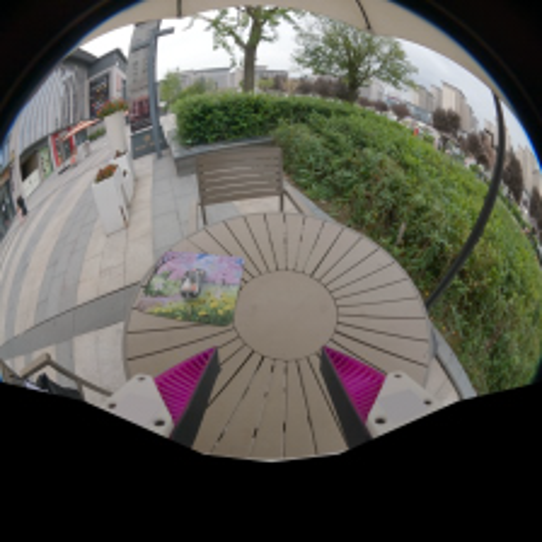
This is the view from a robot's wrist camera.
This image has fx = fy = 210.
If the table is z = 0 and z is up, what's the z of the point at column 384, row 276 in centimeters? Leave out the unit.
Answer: 0.0
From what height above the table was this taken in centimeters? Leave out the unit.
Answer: 43.8
